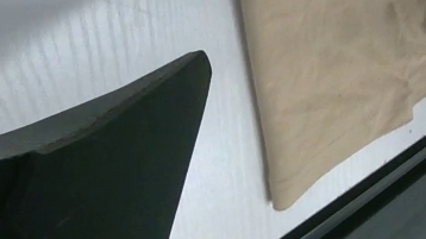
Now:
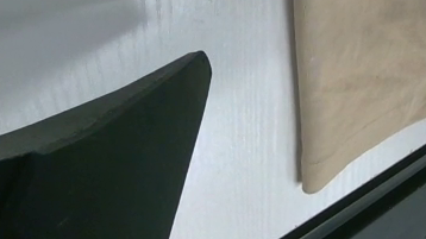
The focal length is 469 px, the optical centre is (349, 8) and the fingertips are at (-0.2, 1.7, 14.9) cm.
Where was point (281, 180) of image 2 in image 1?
[252, 200]
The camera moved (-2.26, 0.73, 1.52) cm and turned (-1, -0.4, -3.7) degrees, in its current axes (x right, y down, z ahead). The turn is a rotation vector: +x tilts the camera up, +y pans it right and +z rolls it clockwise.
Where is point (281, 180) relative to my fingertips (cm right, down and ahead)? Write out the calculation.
Match in image 1: (252, 200)
Lens distortion: small
Corrected for the turn = (252, 200) rotated by (1, 0.4, 3.7) degrees = (244, 184)
Disparity in x = 244 - 281 = -37 px
Pixels from centre = 244 - 349 = -105 px
Depth = (focal length × move right - pixels from centre × move ahead) / disparity = (469 × (-2.26) - (-105) × 1.52) / (-37) = (-1059.94 - (-159.6)) / (-37) = -900.34 / (-37) = 24.3 cm
Right of the camera = (x - centre x) × depth / focal length = (281 - 349) × 24.3 / 469 = -3.5 cm
Down from the camera = (y - centre y) × depth / focal length = (180 - 8) × 24.3 / 469 = 8.9 cm
From the fingertips = (right, down, depth) - fingertips = (-3.5, 8.9, 24.3) - (-0.2, 1.7, 14.9) = (-3.3, 7.2, 9.4) cm
Between the fingers? no
